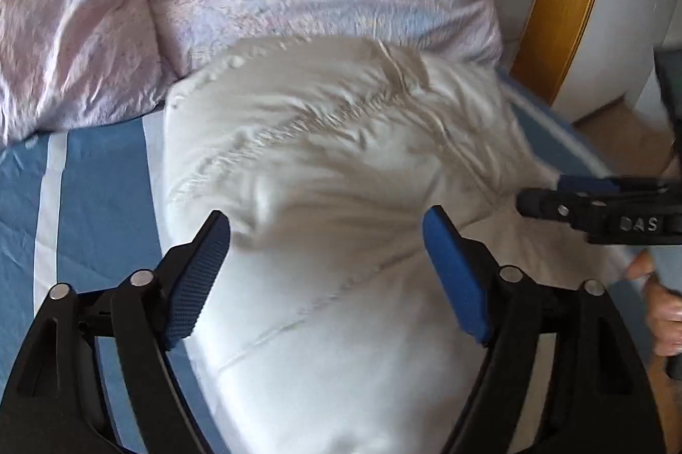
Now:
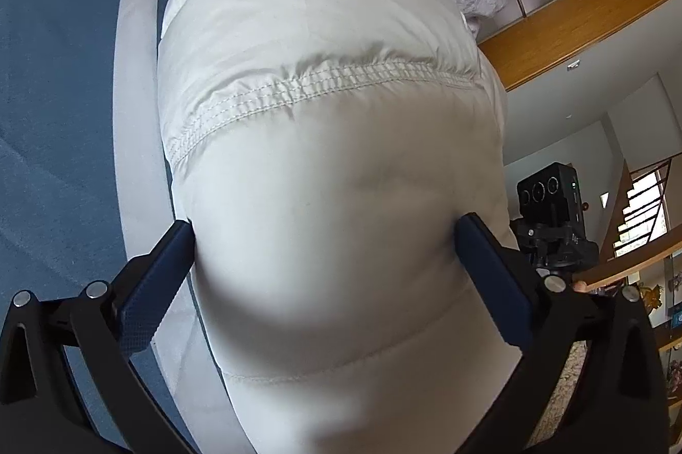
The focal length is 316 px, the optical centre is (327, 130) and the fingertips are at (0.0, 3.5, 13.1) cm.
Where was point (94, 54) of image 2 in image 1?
[141, 211]
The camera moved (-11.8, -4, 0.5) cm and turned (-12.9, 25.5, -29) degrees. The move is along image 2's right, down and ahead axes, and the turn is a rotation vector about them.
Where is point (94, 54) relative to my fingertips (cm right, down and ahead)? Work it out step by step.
Match in image 1: (141, 211)
Lens distortion: too large to triangulate
Depth: about 13.4 cm
Right of the camera: about -12.7 cm
Down from the camera: about -4.2 cm
Offset = (right, down, depth) - fingertips = (-12.7, -4.2, 13.4) - (0.0, 3.5, 13.1) = (-12.7, -7.7, 0.3) cm
If I closed now, would that point be between the fingertips? no
